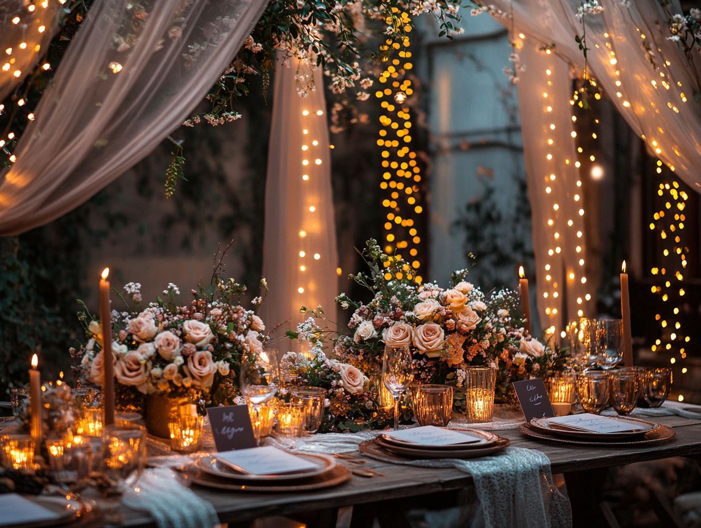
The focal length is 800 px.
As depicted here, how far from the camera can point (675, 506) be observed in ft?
7.93

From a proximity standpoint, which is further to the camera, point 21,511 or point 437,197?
point 437,197

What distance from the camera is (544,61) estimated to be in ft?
11.5

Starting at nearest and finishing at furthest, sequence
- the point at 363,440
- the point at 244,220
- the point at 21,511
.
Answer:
the point at 21,511 < the point at 363,440 < the point at 244,220

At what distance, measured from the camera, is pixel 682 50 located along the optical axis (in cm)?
277

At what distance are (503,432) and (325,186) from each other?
2.02 meters

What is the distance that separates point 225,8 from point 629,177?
289 centimetres

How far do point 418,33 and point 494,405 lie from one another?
3022 millimetres

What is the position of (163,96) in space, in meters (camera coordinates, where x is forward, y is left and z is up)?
(2.12, 0.49, 0.44)

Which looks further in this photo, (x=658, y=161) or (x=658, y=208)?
(x=658, y=208)

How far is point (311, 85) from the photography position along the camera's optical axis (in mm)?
3090

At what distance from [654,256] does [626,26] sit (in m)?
1.94

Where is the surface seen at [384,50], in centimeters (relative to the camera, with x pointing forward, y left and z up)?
(307, -13, 82)

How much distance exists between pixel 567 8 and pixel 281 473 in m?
1.96

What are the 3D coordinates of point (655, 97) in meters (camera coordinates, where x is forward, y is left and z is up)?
(2.71, -1.03, 0.56)

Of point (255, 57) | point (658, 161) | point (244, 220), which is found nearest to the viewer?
point (255, 57)

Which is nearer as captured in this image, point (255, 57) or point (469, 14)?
point (255, 57)

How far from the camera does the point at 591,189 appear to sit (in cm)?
428

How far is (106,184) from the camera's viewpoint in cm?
204

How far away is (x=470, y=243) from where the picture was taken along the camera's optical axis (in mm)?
4656

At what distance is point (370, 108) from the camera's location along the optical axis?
482 centimetres

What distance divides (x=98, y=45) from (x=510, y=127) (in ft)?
9.73

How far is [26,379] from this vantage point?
4082 millimetres
